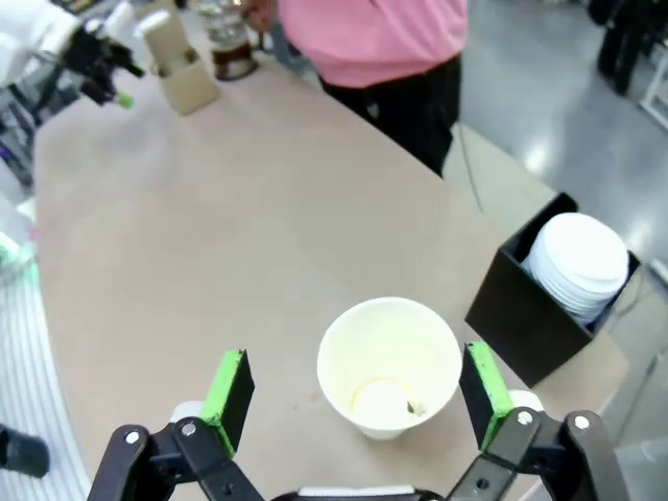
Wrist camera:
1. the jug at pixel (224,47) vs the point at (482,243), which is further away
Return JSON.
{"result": "jug at pixel (224,47)"}
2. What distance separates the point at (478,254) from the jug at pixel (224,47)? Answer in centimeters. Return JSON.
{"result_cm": 62.2}
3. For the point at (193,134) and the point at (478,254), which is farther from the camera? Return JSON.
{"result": "point at (193,134)"}
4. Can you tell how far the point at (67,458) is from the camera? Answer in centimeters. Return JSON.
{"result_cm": 45.9}
